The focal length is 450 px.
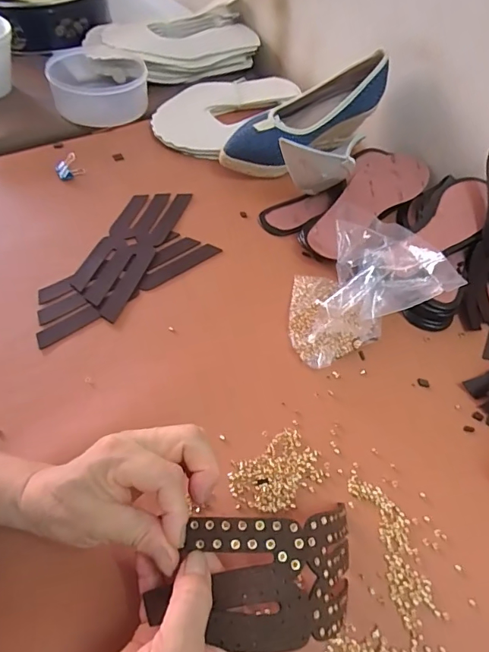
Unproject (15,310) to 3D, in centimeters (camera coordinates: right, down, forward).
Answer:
(-23.0, -1.6, 44.8)

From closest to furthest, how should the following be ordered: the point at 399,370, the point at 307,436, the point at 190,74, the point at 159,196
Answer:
the point at 307,436
the point at 399,370
the point at 159,196
the point at 190,74

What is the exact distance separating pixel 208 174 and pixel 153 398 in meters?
0.346

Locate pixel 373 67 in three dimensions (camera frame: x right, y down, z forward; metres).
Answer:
(0.158, -0.318, 0.577)

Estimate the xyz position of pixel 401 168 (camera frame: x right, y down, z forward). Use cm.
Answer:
(20.7, -20.8, 61.3)

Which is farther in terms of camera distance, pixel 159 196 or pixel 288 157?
pixel 159 196

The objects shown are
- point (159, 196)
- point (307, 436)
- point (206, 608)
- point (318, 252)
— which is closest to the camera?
point (206, 608)

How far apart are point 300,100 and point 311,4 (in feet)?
0.650

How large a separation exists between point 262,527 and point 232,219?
0.395 meters

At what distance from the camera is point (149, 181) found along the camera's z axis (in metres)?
0.588

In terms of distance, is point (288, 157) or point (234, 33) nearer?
point (288, 157)

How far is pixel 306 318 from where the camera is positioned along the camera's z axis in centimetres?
46.4

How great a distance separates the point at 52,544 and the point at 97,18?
2.642 ft

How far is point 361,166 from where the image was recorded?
0.594 metres

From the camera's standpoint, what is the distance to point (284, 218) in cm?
56.5

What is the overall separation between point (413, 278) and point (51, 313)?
34.8 cm

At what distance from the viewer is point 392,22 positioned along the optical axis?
63.9 cm

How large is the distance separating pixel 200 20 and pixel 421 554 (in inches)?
33.25

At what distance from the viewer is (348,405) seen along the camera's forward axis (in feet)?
1.364

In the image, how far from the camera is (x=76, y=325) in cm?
44.3

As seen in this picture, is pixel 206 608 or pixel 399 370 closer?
pixel 206 608

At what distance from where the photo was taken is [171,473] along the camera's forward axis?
25.6cm

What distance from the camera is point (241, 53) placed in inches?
30.23
